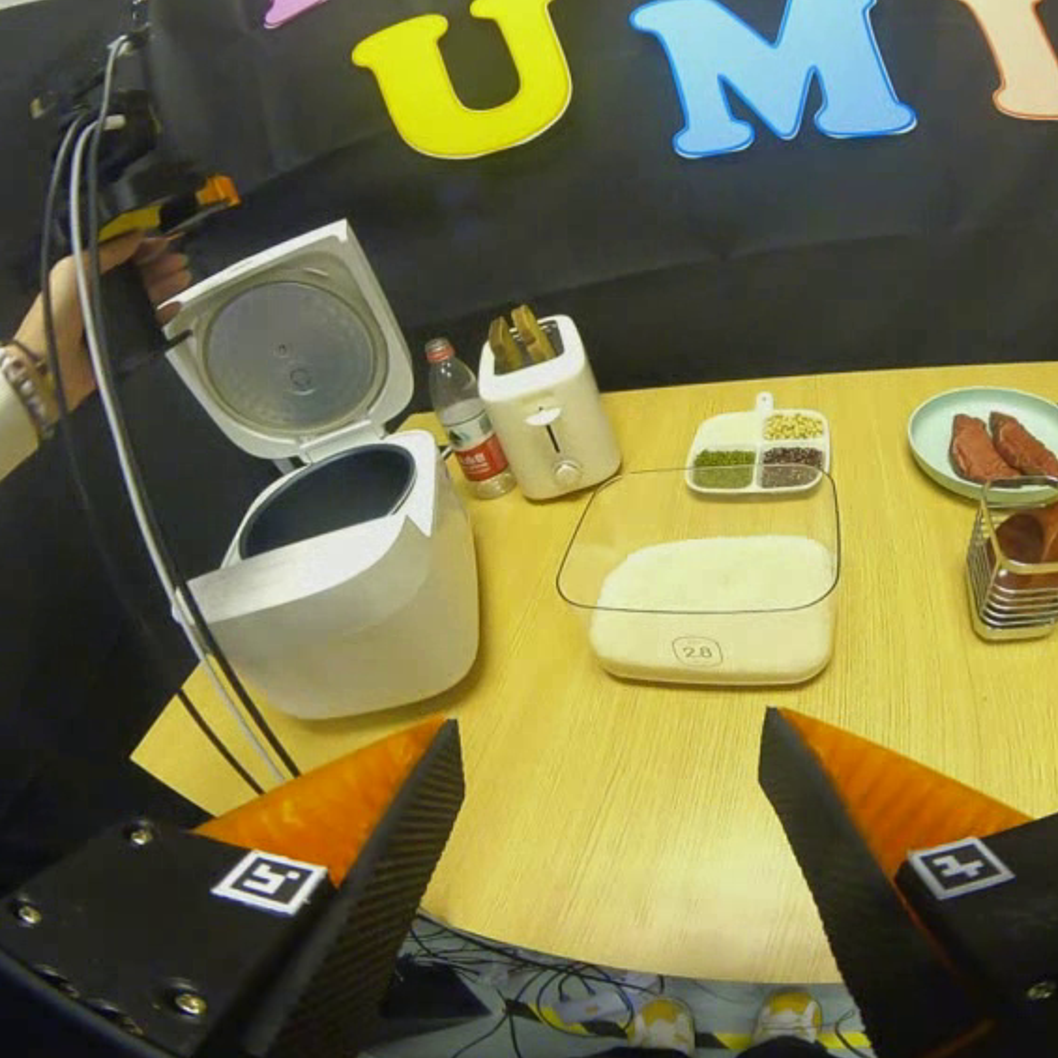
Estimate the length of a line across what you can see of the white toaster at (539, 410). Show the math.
Physical size ~ 11.5 cm
Opposite edges: (494, 426), (599, 390)
Apparent size = sqrt((599 - 494)**2 + (426 - 390)**2) = 111 px
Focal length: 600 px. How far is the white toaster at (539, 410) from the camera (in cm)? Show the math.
Depth = focal length * physical size / apparent size = 600 * 11.5 / 111 = 62.2 cm
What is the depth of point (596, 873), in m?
0.300
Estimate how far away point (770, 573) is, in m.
0.464
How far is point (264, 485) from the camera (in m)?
1.028
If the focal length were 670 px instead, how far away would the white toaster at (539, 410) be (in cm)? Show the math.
Depth = focal length * physical size / apparent size = 670 * 11.5 / 111 = 69.4 cm
